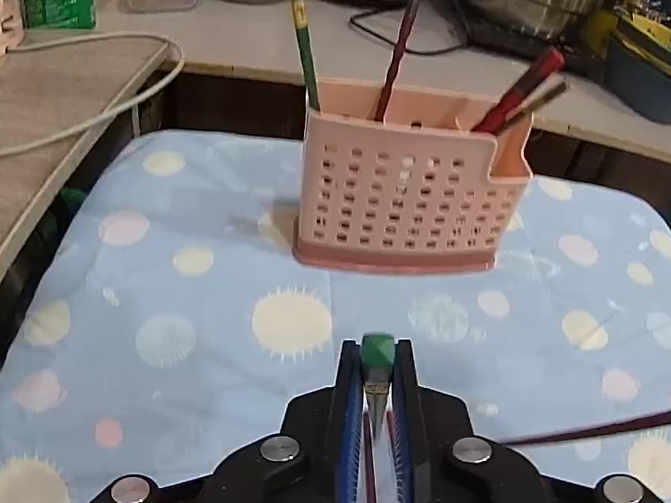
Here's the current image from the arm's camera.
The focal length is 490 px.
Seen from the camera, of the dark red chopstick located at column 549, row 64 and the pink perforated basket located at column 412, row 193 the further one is the pink perforated basket.
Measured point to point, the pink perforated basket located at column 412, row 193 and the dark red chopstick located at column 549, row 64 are 14 centimetres apart.
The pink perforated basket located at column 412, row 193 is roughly 18 centimetres across.
